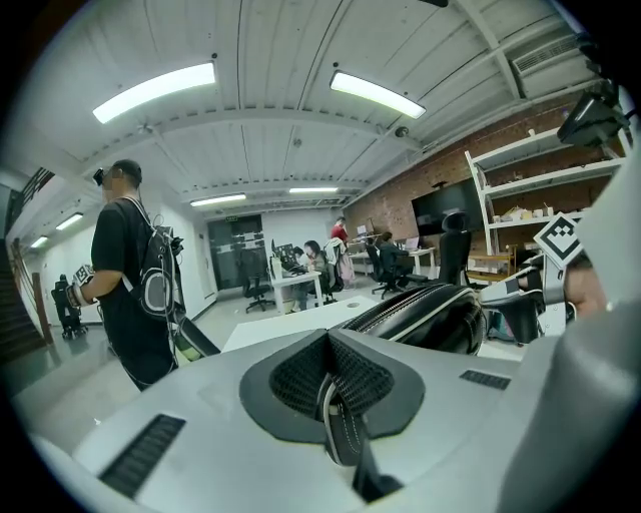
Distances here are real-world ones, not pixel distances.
* **direct distance pixel [287, 187]–pixel [327, 191]:** 1.38 metres
* **pixel [225, 135]-to-pixel [233, 183] depth gap:** 1.32 metres
* **pixel [280, 157] range from camera:** 2.37 metres
